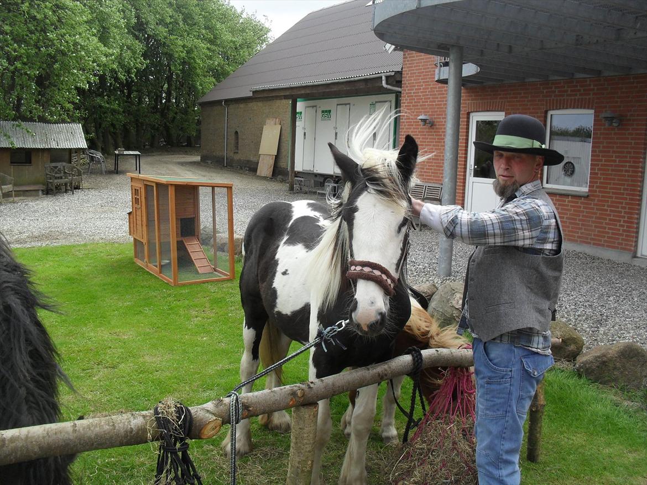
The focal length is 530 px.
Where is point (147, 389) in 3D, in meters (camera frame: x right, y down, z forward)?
(-1.51, 1.27, 4.58)

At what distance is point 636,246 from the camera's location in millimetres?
9031

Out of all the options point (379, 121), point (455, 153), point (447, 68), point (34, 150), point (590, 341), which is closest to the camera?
point (379, 121)

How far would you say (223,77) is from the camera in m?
36.6

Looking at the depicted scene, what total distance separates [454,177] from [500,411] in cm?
547

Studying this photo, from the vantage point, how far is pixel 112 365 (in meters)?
5.12

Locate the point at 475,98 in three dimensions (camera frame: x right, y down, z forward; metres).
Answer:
(3.29, -3.12, 11.46)

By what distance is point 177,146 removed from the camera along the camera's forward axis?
38469 mm

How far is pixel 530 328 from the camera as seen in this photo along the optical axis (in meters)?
2.19

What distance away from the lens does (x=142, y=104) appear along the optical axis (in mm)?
33281

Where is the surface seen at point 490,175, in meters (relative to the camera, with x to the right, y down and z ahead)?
(3.59, -1.43, 11.41)

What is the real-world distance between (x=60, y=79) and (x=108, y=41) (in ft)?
20.7

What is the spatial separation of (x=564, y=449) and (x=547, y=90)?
8138 millimetres

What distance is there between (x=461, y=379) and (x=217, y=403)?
1593mm

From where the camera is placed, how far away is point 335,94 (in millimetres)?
17312

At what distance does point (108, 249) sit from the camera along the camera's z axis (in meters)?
10.2

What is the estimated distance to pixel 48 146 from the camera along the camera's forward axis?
17.6 m

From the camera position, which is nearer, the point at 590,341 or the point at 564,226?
the point at 590,341

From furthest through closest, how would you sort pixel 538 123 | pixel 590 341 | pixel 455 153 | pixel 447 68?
pixel 447 68 > pixel 455 153 > pixel 590 341 > pixel 538 123

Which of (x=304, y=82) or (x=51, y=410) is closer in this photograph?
(x=51, y=410)

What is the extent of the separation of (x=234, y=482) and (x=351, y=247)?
1.06 meters

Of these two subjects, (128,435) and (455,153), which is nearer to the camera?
(128,435)

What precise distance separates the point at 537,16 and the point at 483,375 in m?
5.18
